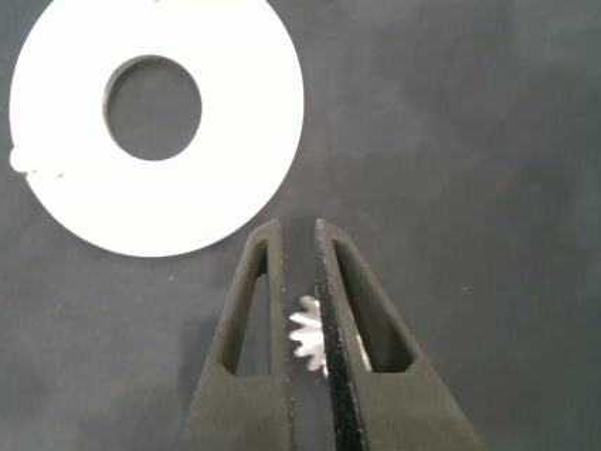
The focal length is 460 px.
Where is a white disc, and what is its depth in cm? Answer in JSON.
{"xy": [247, 155], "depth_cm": 21.2}
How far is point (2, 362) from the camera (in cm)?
23.5
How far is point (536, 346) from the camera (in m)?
0.21
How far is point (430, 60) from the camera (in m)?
0.21
